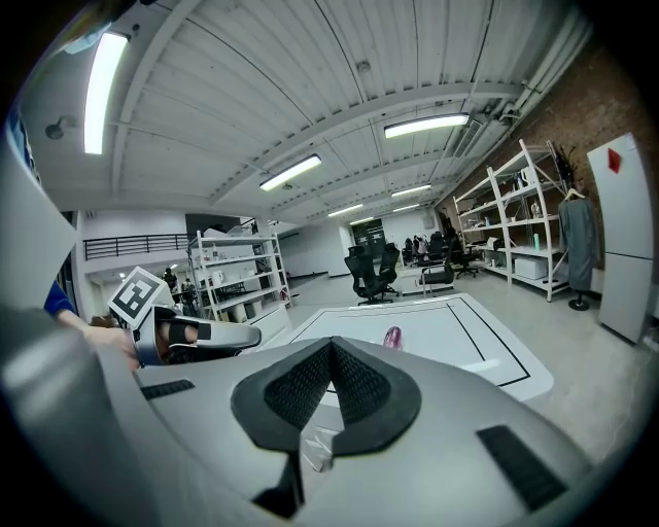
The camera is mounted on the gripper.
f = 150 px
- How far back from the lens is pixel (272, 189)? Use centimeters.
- 324.5 centimeters
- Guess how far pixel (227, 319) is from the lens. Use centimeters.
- 221.6 centimeters
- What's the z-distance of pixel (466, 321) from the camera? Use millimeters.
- 398 millimeters
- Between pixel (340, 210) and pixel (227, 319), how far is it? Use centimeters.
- 423.2 centimeters
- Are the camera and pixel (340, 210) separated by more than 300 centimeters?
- yes
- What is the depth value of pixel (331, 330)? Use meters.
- 0.611 meters
